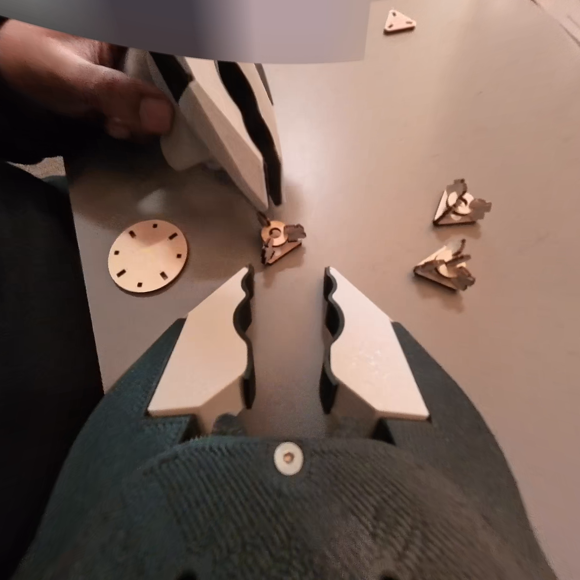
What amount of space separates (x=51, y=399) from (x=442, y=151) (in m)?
0.306

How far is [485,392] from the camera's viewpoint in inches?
5.37

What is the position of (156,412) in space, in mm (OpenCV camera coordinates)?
(-34, 31, 62)

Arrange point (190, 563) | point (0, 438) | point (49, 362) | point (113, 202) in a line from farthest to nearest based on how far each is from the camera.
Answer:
1. point (113, 202)
2. point (49, 362)
3. point (0, 438)
4. point (190, 563)

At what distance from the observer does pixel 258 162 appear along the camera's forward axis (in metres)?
0.131

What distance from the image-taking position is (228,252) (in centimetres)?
16.6

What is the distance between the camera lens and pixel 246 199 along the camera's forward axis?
0.584ft

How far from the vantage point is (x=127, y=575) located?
0.037m

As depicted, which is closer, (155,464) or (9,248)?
(155,464)

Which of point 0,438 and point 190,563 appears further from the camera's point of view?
point 0,438

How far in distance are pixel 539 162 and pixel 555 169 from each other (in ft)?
0.039

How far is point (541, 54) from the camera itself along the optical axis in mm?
210

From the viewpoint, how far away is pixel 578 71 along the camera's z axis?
0.203 m

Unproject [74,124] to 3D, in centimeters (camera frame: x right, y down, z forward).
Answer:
(-16.0, -12.3, 18.1)

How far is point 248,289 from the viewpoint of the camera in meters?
0.124

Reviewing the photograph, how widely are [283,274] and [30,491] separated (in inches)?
7.08

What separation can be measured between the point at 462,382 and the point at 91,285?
0.238m

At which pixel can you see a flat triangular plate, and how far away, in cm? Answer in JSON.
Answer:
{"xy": [399, 22], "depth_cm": 22.3}
